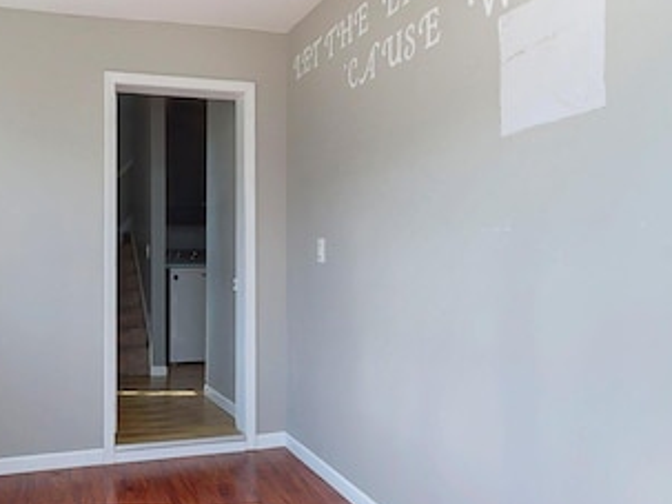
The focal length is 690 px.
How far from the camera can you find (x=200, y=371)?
20.5ft

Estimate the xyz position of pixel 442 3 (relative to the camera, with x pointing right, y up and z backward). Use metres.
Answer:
(0.38, 0.91, -2.52)

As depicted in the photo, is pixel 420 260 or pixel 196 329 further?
pixel 196 329

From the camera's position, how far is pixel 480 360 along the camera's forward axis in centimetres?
235

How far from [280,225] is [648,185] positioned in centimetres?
265

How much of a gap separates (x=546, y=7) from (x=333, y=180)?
164cm

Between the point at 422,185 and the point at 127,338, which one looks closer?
the point at 422,185

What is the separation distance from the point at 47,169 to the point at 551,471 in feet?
9.54

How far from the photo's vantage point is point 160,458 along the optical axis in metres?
3.92

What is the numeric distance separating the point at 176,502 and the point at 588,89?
258 centimetres

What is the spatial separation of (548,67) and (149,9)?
95.6 inches

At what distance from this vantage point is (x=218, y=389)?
5145mm

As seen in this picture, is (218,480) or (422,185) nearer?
(422,185)

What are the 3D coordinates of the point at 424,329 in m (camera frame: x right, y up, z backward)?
(0.33, -0.29, -2.68)

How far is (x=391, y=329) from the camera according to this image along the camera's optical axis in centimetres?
294

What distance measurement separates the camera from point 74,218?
3.69 m

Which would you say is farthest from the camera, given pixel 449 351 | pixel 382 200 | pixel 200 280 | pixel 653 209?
pixel 200 280

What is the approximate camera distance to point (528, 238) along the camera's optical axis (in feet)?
6.93

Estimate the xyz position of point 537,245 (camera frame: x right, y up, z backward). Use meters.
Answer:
(0.59, 0.02, -2.08)

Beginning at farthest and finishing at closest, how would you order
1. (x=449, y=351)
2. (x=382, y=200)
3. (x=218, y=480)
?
(x=218, y=480) > (x=382, y=200) > (x=449, y=351)

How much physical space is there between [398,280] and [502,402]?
77cm

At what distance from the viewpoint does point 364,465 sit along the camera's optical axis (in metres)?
3.19

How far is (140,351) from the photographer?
635 centimetres
